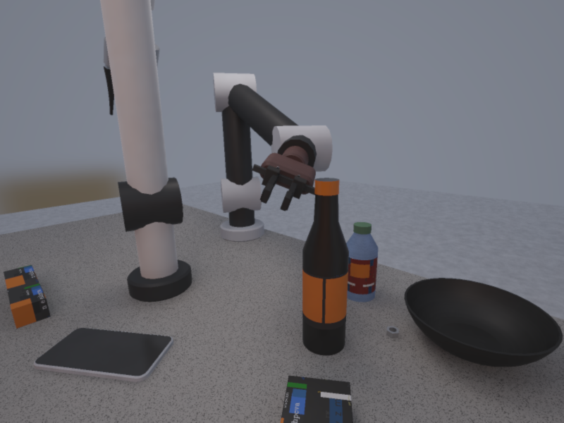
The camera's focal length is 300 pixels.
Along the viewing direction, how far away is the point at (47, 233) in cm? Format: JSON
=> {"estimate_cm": 92}
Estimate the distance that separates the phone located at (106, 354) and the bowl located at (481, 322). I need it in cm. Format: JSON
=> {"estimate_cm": 54}
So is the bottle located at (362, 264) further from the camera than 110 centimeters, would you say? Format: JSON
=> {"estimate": false}
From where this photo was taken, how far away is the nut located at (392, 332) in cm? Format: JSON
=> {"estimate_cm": 43}
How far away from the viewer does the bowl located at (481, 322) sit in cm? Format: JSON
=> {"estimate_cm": 45}
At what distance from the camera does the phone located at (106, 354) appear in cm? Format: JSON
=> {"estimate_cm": 39}
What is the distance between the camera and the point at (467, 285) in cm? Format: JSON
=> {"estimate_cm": 48}
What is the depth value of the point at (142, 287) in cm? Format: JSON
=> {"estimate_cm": 52}
